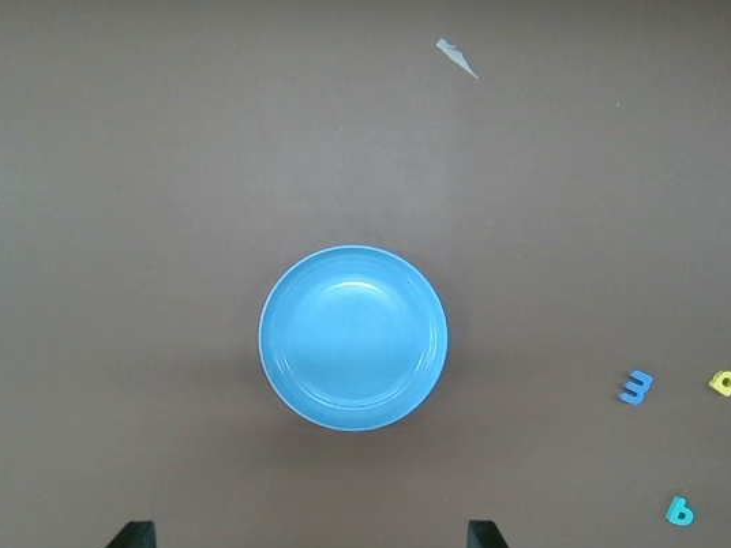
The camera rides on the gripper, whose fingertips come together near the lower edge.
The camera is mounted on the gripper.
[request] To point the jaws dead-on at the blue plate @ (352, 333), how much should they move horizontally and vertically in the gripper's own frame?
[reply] right by 0.016 m and up by 0.026 m
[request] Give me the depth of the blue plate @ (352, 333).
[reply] approximately 0.573 m
